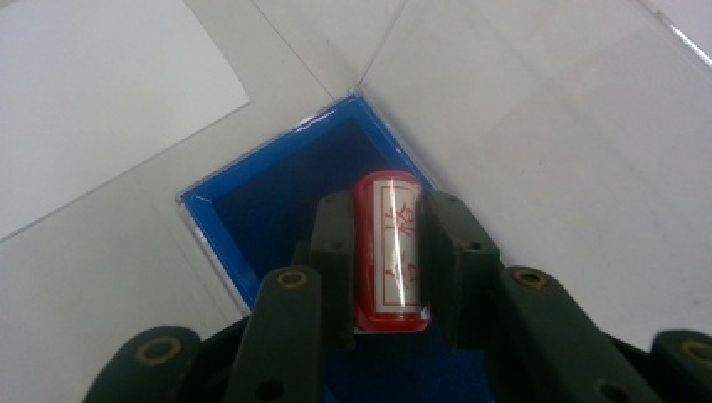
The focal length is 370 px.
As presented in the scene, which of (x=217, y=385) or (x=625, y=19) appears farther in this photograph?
(x=625, y=19)

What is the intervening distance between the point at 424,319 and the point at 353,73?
0.128 meters

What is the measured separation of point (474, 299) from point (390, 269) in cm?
2.2

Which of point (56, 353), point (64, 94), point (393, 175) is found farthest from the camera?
point (64, 94)

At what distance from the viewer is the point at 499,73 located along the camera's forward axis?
184mm

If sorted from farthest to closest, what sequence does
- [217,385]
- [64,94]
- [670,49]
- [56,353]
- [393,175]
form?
[670,49]
[64,94]
[56,353]
[393,175]
[217,385]

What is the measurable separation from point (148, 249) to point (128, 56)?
9.3cm

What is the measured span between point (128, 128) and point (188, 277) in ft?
0.236

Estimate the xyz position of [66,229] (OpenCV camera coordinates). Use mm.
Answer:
(-115, 11, 144)

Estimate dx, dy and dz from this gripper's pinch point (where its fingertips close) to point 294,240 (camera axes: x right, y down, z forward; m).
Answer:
(-0.031, 0.008, 0.024)

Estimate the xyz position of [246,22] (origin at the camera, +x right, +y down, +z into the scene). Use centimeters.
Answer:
(-5.4, -8.8, 18.0)

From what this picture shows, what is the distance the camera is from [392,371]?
12.7cm

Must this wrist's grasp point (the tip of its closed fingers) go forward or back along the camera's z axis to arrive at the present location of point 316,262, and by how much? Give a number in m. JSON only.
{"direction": "back", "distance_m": 0.037}

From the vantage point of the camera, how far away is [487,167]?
16.8 cm

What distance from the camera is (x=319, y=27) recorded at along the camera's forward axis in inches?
7.20

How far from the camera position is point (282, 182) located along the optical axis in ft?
0.467

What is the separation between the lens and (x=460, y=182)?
0.541 feet

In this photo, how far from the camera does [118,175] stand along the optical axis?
0.498 feet

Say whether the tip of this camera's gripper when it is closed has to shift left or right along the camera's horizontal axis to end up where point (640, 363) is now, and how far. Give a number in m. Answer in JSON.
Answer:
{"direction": "right", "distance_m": 0.039}

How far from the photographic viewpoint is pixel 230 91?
16.8 cm

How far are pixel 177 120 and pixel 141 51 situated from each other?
0.041m

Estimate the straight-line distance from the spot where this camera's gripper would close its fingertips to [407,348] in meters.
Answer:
0.050

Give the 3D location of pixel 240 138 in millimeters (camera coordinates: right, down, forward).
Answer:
(-51, -28, 161)

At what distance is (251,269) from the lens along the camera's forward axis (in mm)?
131

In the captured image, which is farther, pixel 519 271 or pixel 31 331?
pixel 31 331

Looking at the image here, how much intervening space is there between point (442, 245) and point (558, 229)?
0.353ft

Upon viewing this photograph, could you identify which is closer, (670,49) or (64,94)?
(64,94)
